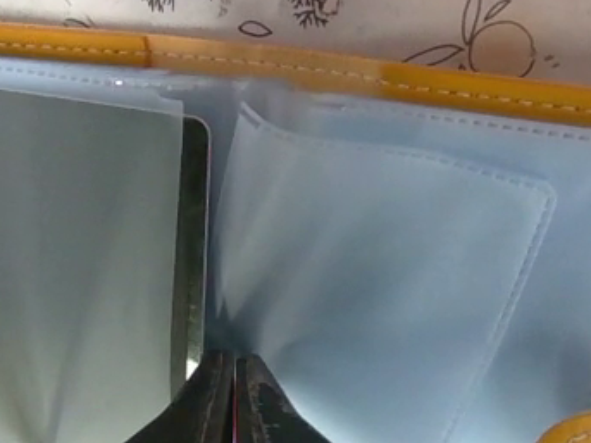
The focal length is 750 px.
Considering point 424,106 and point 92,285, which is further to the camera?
point 92,285

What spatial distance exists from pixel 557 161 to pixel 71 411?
10.9 cm

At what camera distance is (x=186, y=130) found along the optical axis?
0.432 feet

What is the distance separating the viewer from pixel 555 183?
11.8 centimetres

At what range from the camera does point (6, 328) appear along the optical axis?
6.09 inches

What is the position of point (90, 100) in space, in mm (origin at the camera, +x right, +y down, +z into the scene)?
(-38, -22, 135)

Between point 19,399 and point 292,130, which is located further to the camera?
point 19,399

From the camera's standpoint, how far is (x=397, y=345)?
13.2 centimetres

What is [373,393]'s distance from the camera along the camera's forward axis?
13.7 cm

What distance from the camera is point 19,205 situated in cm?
14.5

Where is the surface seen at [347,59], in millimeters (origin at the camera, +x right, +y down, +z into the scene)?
(8, -27, 128)

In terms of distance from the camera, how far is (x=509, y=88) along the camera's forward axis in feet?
0.40

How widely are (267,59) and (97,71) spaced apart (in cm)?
3.1

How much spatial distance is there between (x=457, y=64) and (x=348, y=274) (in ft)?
0.13

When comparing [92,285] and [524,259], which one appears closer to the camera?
[524,259]

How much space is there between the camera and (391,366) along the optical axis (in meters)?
0.13

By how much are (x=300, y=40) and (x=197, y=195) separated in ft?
0.11

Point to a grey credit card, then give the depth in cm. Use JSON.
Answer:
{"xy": [57, 271], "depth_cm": 14.7}
